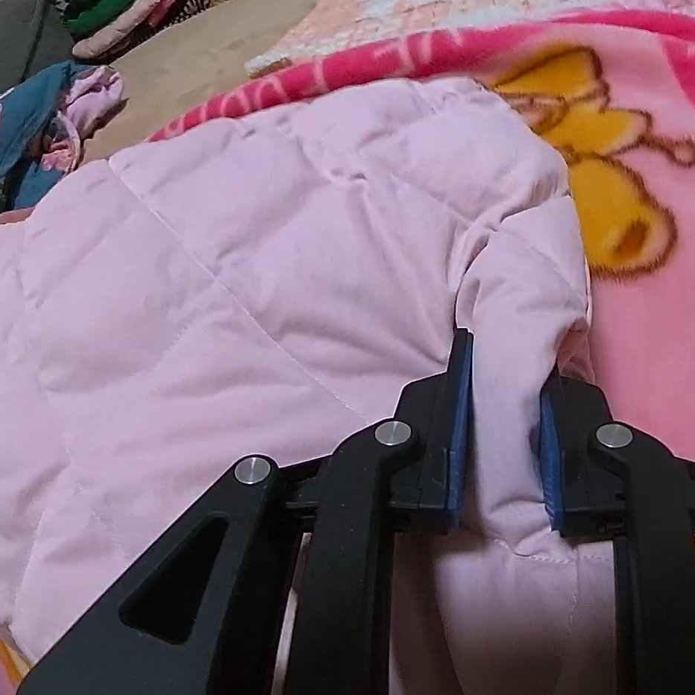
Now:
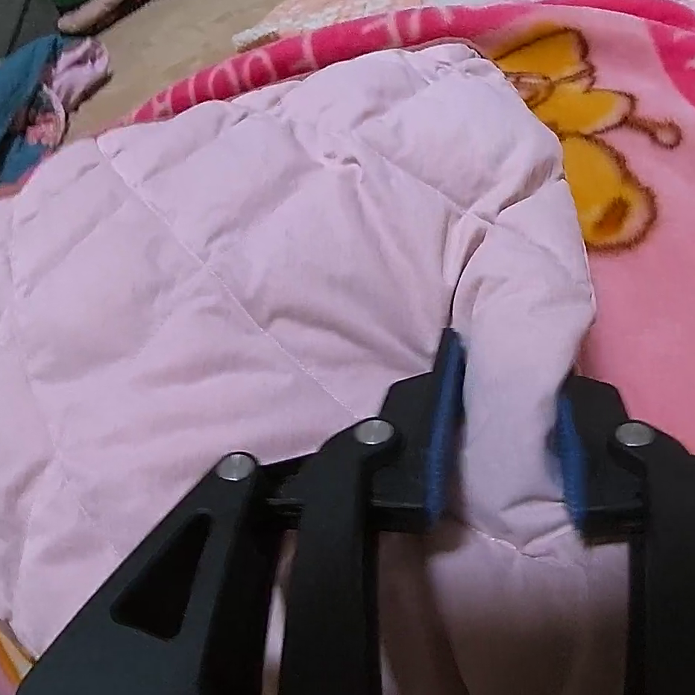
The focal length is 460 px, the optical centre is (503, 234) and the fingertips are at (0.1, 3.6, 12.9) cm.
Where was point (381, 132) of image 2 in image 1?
[387, 148]
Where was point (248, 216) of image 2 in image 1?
[258, 232]
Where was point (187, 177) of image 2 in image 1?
[195, 189]
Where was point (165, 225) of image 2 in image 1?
[174, 236]
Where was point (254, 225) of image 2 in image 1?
[264, 241]
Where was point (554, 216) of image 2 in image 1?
[557, 227]
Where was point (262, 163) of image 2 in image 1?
[269, 177]
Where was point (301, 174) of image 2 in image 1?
[309, 190]
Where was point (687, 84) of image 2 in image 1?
out of view
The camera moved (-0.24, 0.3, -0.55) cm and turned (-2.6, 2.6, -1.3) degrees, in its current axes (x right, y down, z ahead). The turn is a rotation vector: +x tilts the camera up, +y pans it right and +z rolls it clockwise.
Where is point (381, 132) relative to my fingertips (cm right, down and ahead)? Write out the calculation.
Match in image 1: (387, 148)
Lens distortion: too large to triangulate
Estimated depth ≈ 15.7 cm
Right of the camera ≈ -4.4 cm
Down from the camera ≈ -3.6 cm
From the fingertips = (right, down, depth) − fingertips = (-4.4, -3.6, 15.7) − (0.1, 3.6, 12.9) = (-4.5, -7.2, 2.8) cm
Between the fingers? no
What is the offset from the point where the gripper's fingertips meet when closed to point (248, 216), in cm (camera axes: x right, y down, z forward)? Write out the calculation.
Match in image 1: (258, 232)
Lens distortion: too large to triangulate
Estimated depth ≈ 13.8 cm
Right of the camera ≈ -8.6 cm
Down from the camera ≈ -0.6 cm
From the fingertips = (right, down, depth) − fingertips = (-8.6, -0.6, 13.8) − (0.1, 3.6, 12.9) = (-8.7, -4.2, 0.9) cm
Between the fingers? no
